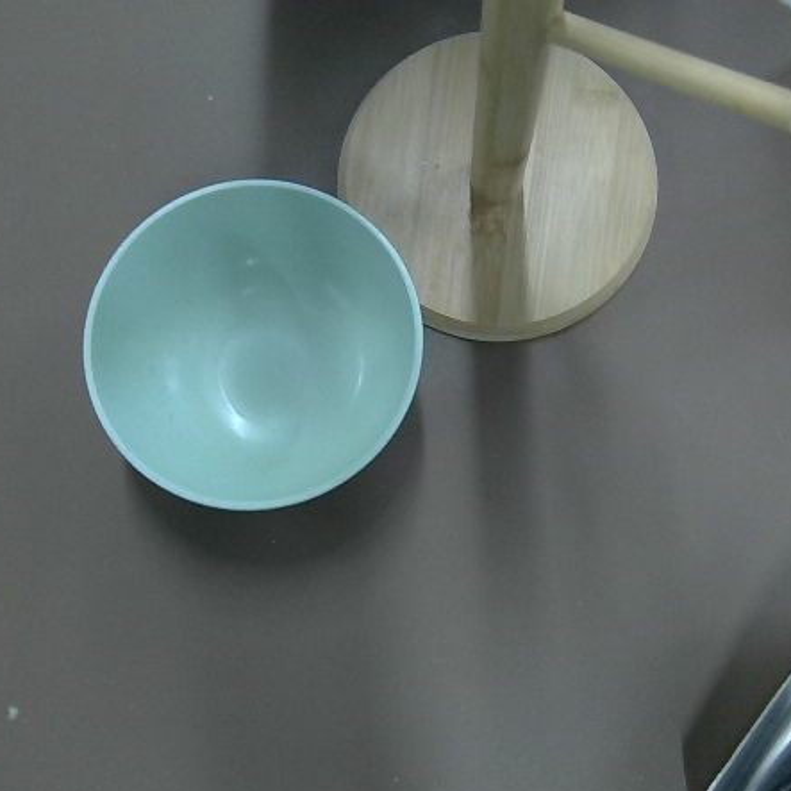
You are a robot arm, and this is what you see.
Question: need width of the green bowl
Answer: 13.4 cm

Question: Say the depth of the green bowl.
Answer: 37.7 cm

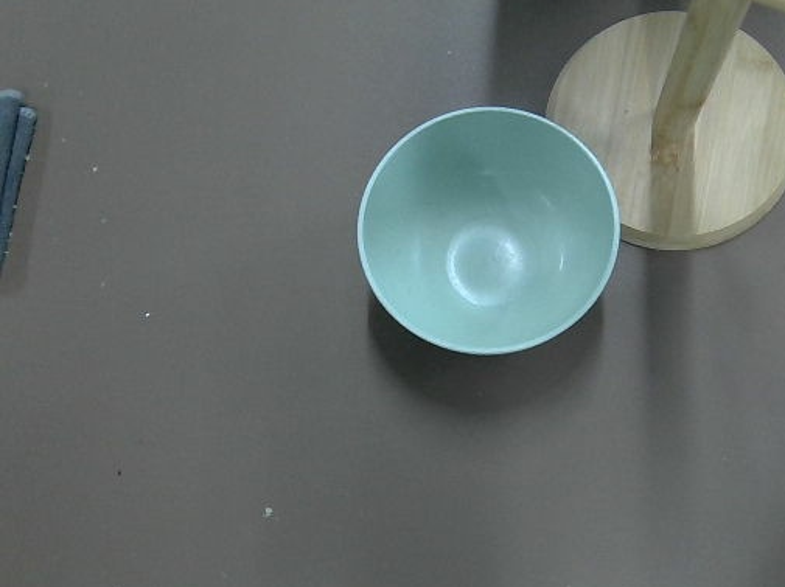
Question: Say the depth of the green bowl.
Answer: 41.9 cm

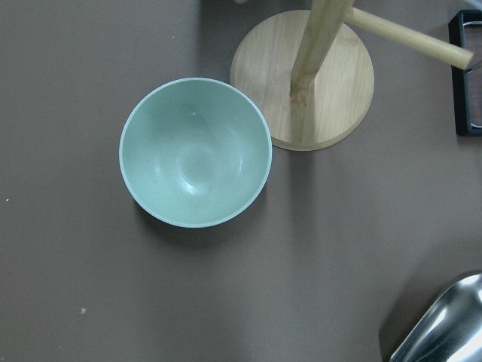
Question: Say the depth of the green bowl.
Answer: 35.6 cm

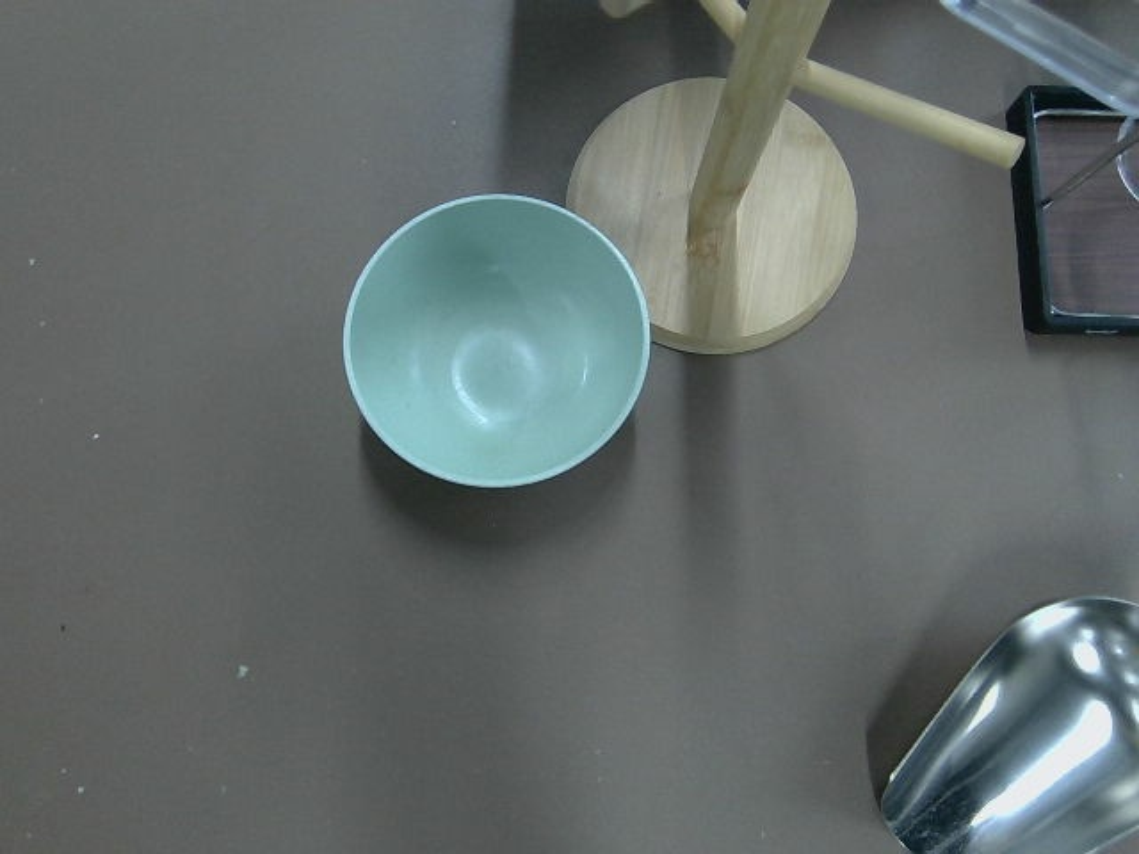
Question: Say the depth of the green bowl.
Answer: 41.2 cm

